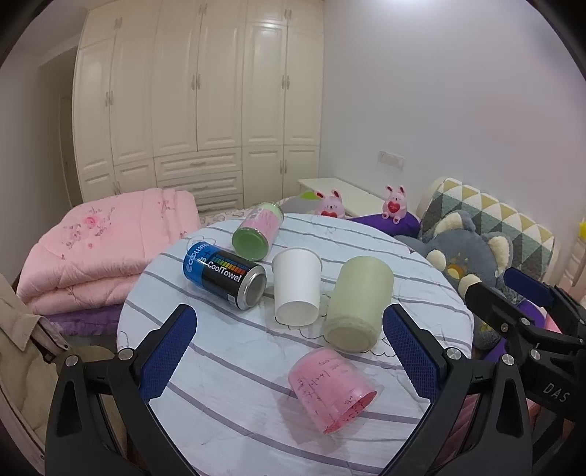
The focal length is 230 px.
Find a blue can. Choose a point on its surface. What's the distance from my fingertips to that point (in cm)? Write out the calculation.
Where the fingertips would meet: pixel (287, 299), depth ≈ 13.1 cm
Blue can: pixel (216, 270), depth ≈ 27.9 cm
Ahead = object depth − fingertip depth = 27.9 − 13.1 = 14.8 cm
Right of the fingertips ≈ -9.1 cm
Down from the fingertips ≈ 0.3 cm
Straight-line distance = √(ahead² + right² + down²) = √(14.8² + (-9.1)² + 0.3²) = 17.4 cm
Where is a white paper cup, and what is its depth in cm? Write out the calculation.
Pixel: (296, 266)
Edges: (297, 248), (297, 326)
Span in the image = 326 − 248 = 78 px
Physical span ≈ 10.3 cm
Depth = focal length × physical span ÷ span in the image = 230 × 10.3 ÷ 78 = 30.4 cm
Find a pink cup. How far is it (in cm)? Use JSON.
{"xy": [332, 390], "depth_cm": 14.1}
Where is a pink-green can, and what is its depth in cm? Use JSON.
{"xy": [253, 240], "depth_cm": 37.1}
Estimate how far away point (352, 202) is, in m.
1.41
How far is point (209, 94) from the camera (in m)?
1.51
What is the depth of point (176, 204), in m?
1.24
